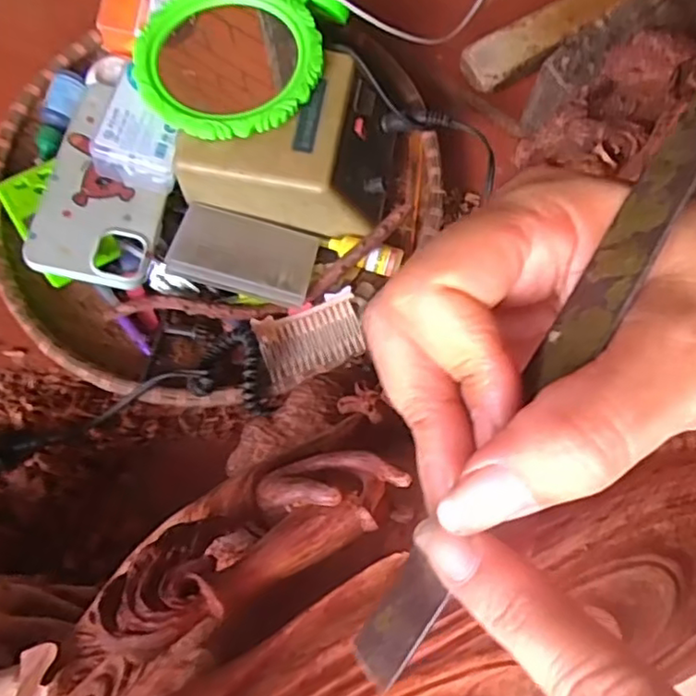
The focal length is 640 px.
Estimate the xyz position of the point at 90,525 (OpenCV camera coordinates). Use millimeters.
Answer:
(-174, 120, 436)

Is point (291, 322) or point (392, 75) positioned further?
point (392, 75)

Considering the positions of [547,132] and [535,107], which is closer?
[547,132]

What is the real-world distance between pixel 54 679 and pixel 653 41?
445mm

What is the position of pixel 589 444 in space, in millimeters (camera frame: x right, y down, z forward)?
(44, 18, 118)

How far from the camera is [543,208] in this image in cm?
14.0

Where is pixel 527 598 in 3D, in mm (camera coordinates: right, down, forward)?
(35, 49, 124)

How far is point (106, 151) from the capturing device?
0.425 metres

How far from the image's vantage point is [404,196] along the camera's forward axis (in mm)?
506

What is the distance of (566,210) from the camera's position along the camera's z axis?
140mm

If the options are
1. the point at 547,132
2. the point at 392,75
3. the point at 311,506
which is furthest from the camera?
the point at 392,75

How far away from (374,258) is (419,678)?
1.115 feet

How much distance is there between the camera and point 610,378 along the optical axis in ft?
0.402

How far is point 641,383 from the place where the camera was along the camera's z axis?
12.1 cm

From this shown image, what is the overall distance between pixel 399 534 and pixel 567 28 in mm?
481

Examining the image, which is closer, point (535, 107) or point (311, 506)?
point (311, 506)

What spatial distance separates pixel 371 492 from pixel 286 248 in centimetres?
31.2

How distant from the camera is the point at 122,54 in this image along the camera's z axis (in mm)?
496

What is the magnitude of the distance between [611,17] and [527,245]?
41.2cm

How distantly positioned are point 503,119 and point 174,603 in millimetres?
474

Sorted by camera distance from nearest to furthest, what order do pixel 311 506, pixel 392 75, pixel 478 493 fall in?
pixel 478 493, pixel 311 506, pixel 392 75

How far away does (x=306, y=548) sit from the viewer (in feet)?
0.591

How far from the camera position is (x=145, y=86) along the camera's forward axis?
1.414ft
